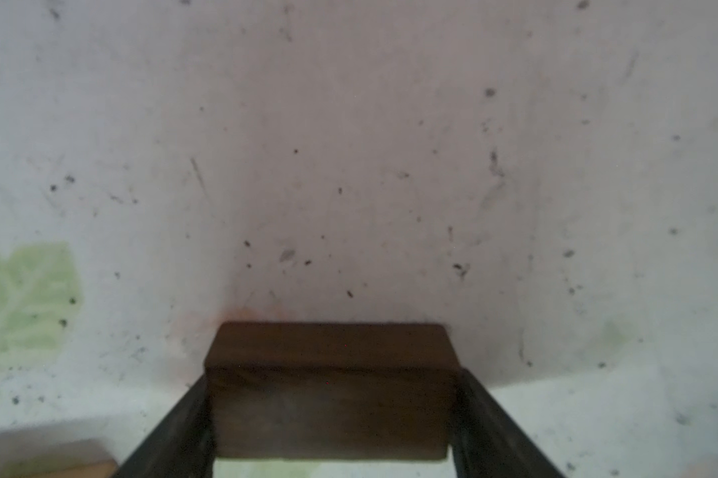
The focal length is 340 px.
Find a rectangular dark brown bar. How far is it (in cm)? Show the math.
Pixel: (316, 392)
Edge pixels: (209, 390), (455, 392)
Apparent span = sqrt((455 - 209)^2 + (392 - 390)^2) = 246 px
Actual span ≈ 5.8 cm
Depth = focal length * actual span / apparent span = 340 * 5.8 / 246 = 8.0 cm
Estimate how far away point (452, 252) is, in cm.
8.4
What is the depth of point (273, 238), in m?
0.084
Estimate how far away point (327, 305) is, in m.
0.089
